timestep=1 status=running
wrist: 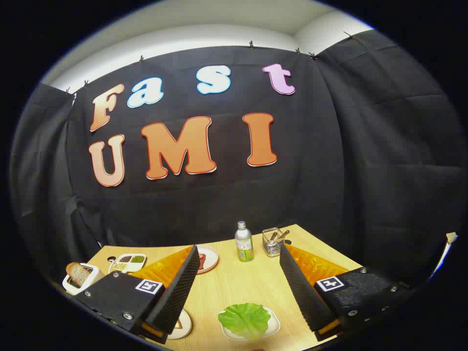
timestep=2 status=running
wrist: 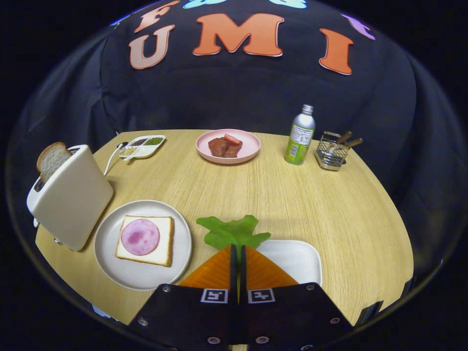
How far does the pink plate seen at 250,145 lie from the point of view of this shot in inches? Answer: 20.6 in
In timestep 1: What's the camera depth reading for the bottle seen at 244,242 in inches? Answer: 19.4 in
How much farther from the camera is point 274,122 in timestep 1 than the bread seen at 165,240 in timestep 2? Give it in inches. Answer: 20.7 in
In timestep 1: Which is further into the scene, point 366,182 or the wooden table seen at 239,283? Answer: point 366,182
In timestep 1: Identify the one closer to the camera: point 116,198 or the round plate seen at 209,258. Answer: the round plate seen at 209,258
